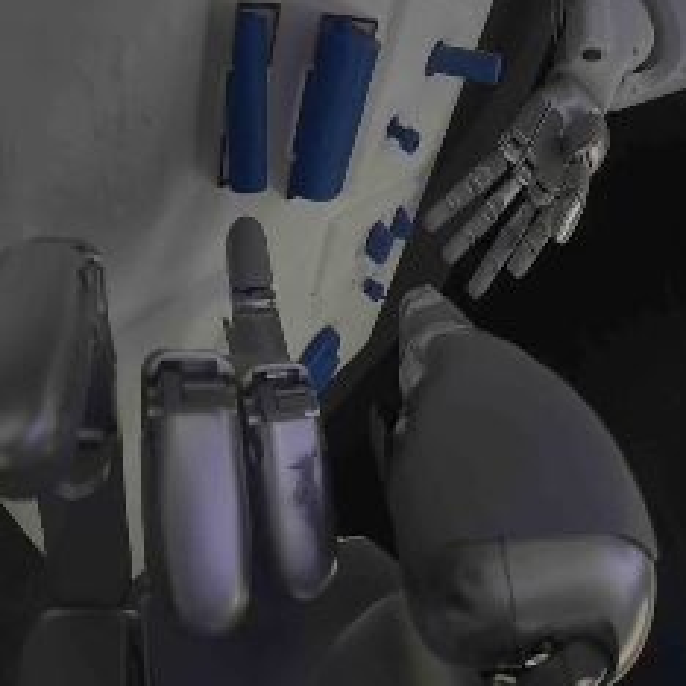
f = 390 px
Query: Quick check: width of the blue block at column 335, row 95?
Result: 26 mm
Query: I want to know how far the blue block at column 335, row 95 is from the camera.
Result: 164 mm
